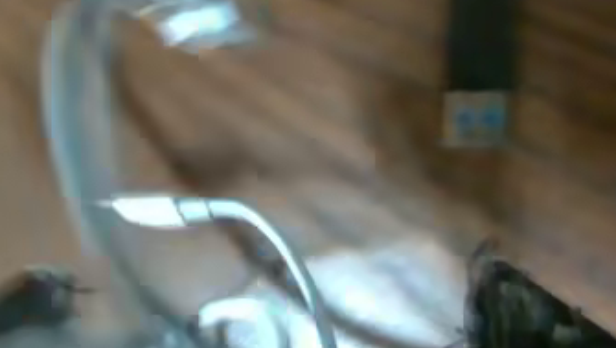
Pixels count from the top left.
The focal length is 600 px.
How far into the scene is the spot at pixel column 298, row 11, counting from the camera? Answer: The camera is 6.1 in from the spot at pixel column 298, row 11.
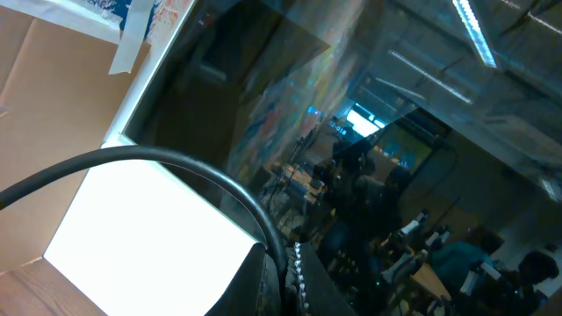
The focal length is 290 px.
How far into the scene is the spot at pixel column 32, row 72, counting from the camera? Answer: The camera is 16.7 in from the spot at pixel column 32, row 72.
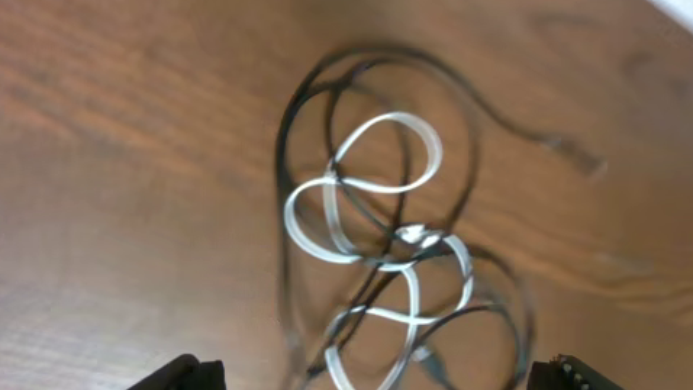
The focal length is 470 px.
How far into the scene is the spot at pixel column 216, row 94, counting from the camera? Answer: The camera is 13.7 in from the spot at pixel column 216, row 94.
